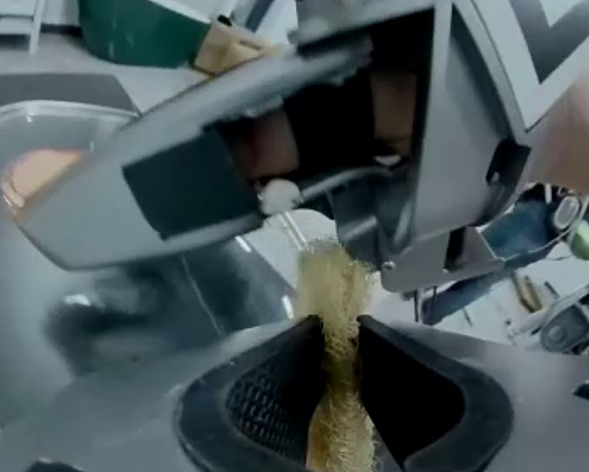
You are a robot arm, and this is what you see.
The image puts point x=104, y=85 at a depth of 0.8 feet.
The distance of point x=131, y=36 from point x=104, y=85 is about 6.5 feet.
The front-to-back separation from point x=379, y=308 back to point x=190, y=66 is 2.3 feet.
